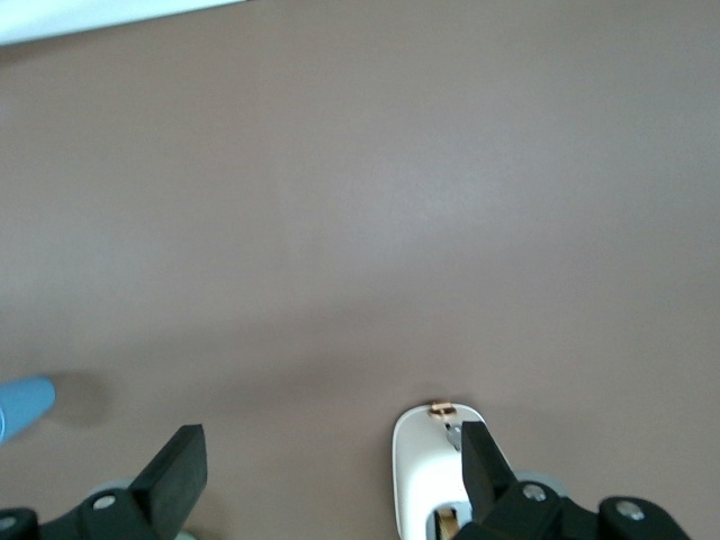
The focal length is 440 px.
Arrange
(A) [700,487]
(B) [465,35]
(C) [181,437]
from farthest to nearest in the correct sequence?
1. (A) [700,487]
2. (B) [465,35]
3. (C) [181,437]

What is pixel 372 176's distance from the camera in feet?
2.042

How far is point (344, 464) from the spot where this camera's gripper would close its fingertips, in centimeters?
54.4

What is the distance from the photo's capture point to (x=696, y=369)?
0.633 m

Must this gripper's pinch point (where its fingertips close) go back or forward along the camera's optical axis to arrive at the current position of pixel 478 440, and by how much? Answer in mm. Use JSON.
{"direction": "back", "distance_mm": 32}

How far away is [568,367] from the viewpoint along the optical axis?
63.7 centimetres

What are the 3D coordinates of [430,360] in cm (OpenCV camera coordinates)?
(9.9, 13.1, 64.1)

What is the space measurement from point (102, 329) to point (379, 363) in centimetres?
41.7

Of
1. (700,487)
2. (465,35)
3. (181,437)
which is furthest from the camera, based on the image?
(700,487)

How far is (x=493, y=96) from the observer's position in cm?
61.1

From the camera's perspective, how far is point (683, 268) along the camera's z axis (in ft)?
2.044

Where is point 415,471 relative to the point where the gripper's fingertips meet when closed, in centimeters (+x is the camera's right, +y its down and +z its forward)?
(7.2, 17.1, 33.6)

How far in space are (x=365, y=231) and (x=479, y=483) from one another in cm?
51.9

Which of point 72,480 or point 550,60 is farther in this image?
point 72,480

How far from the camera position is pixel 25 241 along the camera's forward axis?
638 mm

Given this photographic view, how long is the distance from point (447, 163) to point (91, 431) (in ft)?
2.192

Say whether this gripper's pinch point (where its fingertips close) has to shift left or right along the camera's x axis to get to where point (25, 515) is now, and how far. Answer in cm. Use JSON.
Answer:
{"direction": "left", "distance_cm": 6.6}

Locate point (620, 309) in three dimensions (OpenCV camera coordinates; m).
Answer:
(0.375, 0.056, 0.629)

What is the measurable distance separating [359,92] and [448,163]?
0.161m

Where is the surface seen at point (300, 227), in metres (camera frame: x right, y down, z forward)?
(-0.089, -0.063, 0.630)

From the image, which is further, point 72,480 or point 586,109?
point 72,480

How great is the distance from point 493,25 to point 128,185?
1.863 feet

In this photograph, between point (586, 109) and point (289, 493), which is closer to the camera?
point (586, 109)

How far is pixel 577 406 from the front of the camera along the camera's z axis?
0.641 metres

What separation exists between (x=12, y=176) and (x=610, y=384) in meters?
0.930

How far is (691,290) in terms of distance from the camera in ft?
2.051

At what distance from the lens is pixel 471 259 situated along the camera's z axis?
0.629m
